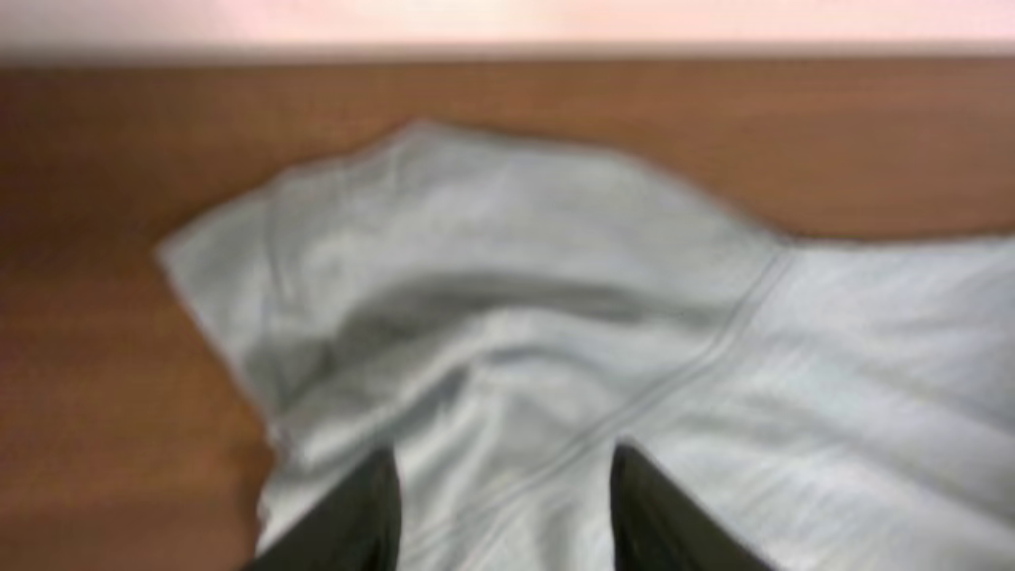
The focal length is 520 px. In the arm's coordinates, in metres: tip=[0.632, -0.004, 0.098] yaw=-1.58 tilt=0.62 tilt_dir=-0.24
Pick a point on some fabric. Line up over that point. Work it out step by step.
Fabric: pixel (481, 298)
Going straight down, the gripper lands at: (462, 415)
Offset right in the image ≈ 0.007 m
Offset up in the image ≈ 0.044 m
Image right, in the arm's axes = (cos(yaw), sin(yaw)) = (cos(-1.58), sin(-1.58)) = (-0.009, -1.000)
Image up, in the arm's axes = (-sin(yaw), cos(yaw)) = (1.000, -0.009)
Move = offset right · image right + offset up · image up = 0.007 · (-0.009, -1.000) + 0.044 · (1.000, -0.009) = (0.044, -0.007) m
Target = tip + move = (0.632, -0.004) + (0.044, -0.007) = (0.676, -0.011) m
Length of the move = √(0.044² + (-0.007)²) = 0.045 m
Already lined up (within 0.02 m)? 0.045 ≥ 0.02, so no
